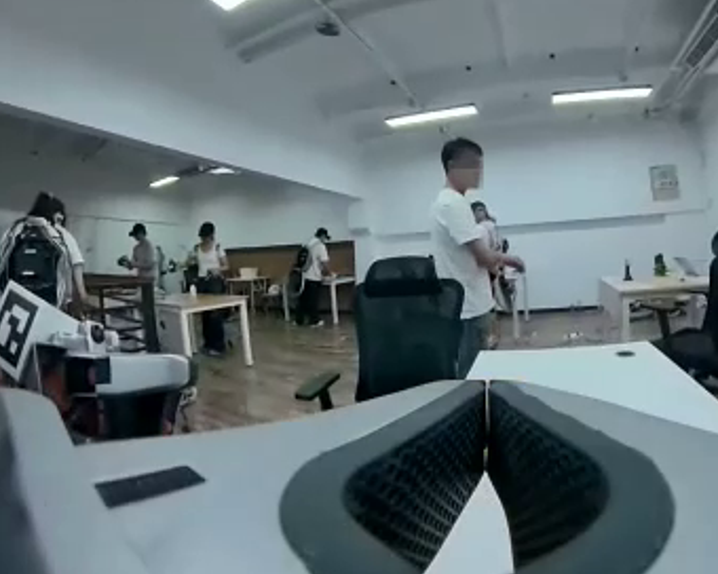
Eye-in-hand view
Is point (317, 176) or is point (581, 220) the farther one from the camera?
point (317, 176)
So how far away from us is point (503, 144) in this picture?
4.34 metres
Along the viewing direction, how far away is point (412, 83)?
3.82 metres
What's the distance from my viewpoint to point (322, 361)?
3.80 metres
